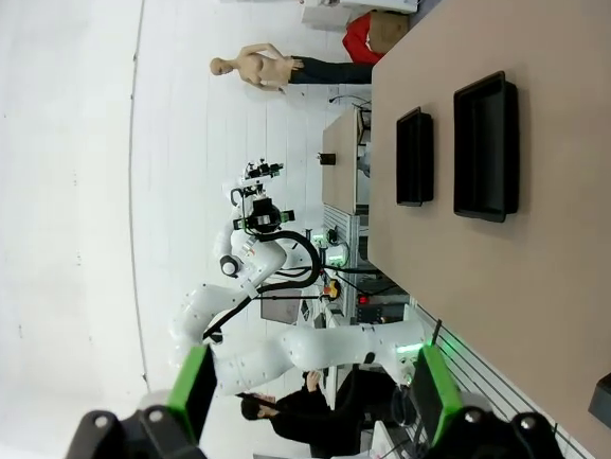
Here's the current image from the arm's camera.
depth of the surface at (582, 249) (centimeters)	31
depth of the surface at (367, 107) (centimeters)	369
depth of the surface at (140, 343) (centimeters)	351
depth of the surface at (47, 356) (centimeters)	333
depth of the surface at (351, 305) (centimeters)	217
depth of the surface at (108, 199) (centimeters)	331
